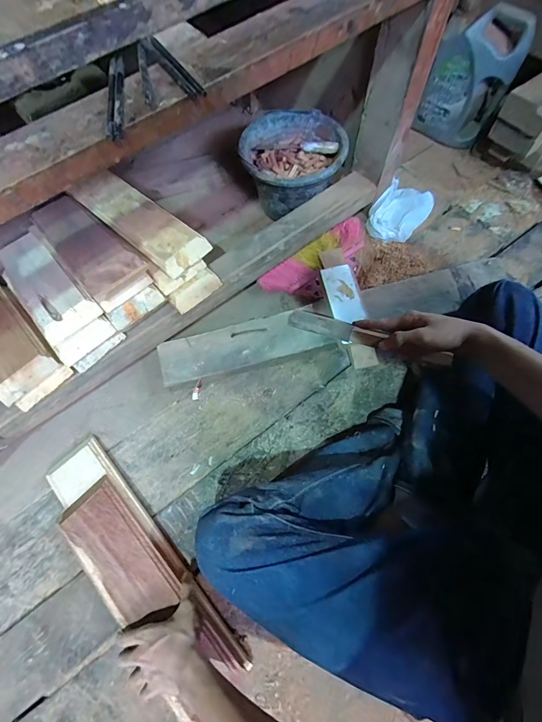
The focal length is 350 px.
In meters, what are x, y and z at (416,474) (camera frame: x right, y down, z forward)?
(0.215, 0.167, 0.519)

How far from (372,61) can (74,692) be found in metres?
1.190

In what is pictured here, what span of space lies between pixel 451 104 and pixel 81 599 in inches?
53.30

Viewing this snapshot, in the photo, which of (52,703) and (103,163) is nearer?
(103,163)

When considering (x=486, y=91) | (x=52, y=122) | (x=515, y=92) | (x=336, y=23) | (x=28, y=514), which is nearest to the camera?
(x=52, y=122)

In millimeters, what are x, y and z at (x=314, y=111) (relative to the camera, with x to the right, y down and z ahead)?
(102, -584, 810)

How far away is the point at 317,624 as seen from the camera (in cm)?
42.1

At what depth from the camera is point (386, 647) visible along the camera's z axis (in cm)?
40.0

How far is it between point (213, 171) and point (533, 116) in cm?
75.7

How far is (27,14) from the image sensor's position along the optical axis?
1.304 ft

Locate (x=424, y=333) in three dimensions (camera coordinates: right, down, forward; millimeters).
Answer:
(210, -38, 476)

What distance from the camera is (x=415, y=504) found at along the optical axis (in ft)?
1.638

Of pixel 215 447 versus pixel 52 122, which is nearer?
pixel 52 122

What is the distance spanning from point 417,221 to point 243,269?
18.50 inches

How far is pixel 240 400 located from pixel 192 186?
59.3cm

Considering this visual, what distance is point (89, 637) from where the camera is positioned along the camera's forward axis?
577mm

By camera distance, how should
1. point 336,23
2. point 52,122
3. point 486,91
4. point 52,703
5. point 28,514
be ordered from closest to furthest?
point 52,122
point 336,23
point 52,703
point 28,514
point 486,91

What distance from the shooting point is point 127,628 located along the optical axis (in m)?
0.526

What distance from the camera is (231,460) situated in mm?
686

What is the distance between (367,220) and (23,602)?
106.0 centimetres

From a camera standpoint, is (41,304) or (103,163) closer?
(103,163)

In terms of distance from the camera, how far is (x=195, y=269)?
0.704 m

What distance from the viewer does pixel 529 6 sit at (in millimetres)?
733
